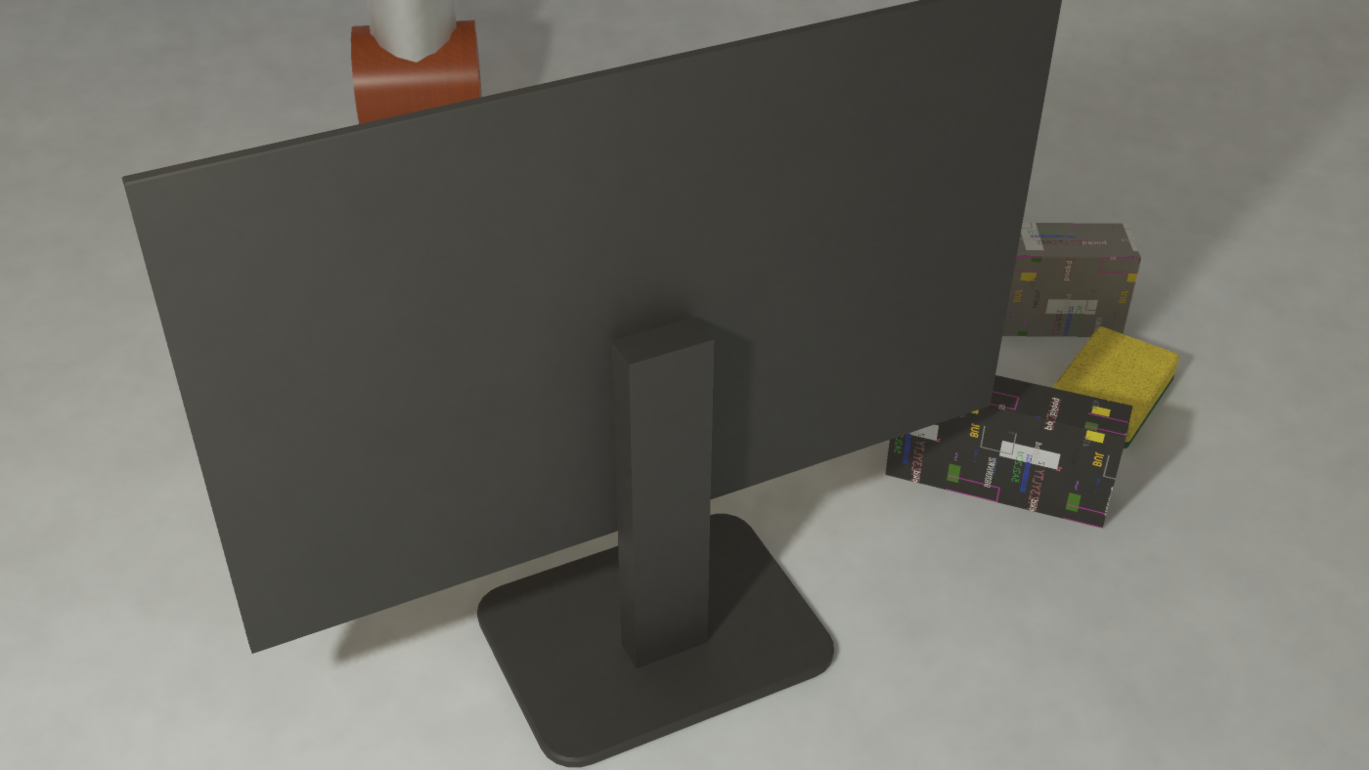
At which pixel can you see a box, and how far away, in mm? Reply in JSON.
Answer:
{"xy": [1072, 279], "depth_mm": 1305}

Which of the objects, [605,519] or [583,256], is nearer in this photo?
[583,256]

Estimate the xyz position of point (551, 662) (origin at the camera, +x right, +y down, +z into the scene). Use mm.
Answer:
(-93, 192, 1041)

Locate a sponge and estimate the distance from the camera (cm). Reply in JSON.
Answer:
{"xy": [1121, 373], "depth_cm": 126.2}

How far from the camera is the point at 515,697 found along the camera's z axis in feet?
3.359

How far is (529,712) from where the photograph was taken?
1007 millimetres

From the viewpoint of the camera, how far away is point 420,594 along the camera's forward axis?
0.938 metres

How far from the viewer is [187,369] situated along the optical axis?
766mm

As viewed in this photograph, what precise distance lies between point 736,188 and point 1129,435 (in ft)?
1.689

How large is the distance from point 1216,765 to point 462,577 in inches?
20.09

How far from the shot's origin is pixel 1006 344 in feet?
4.384

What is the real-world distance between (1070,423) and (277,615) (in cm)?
58.2

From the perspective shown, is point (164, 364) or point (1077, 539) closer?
point (1077, 539)

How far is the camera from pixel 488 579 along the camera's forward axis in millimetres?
1113

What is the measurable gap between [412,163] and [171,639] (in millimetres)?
486

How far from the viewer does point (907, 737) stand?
3.298 feet

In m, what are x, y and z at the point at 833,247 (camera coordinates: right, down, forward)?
(0.092, -0.084, 0.920)

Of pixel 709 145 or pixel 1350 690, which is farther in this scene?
pixel 1350 690

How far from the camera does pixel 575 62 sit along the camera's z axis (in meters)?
1.744
